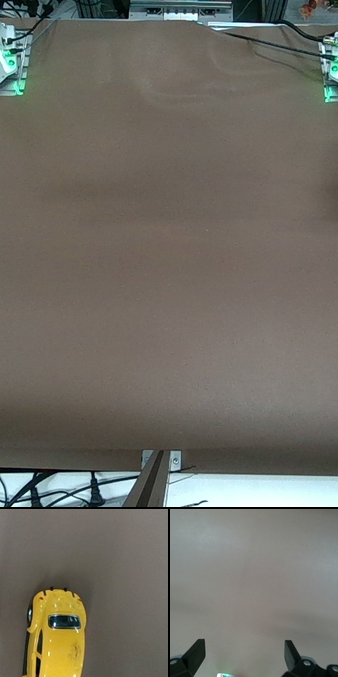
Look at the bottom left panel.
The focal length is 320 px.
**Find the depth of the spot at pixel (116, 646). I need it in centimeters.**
30.1 cm

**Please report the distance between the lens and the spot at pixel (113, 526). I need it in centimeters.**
27.7 cm

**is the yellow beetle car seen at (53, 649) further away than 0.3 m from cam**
nope

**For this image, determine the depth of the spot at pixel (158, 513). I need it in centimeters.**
29.2 cm

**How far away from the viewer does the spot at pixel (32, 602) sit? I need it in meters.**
0.252 m

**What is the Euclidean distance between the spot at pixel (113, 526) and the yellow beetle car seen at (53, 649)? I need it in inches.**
4.6 in

